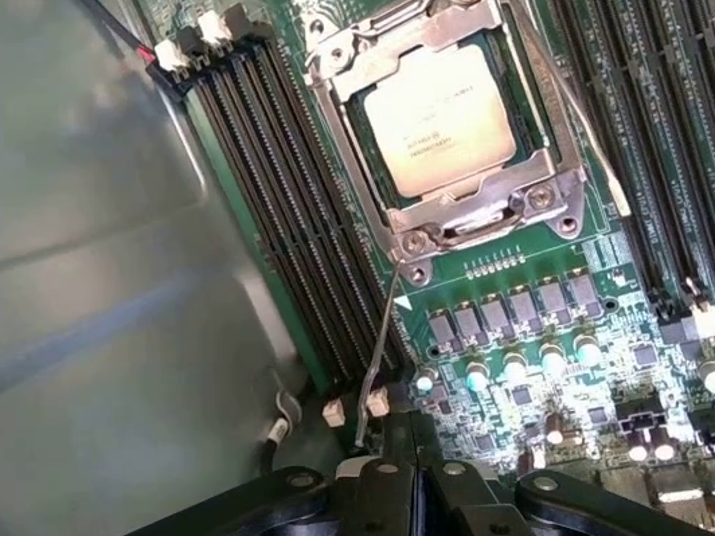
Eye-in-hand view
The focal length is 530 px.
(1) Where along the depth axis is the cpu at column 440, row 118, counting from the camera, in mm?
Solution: Maybe 174 millimetres.
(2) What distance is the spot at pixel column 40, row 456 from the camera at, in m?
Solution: That's 0.125 metres.
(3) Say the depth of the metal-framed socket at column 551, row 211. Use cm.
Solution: Estimated at 17.4 centimetres.
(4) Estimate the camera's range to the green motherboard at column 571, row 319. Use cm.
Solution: Close to 18.6 centimetres.
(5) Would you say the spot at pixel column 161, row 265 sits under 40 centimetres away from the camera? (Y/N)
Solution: Y
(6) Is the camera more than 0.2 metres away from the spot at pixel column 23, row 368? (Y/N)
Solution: N
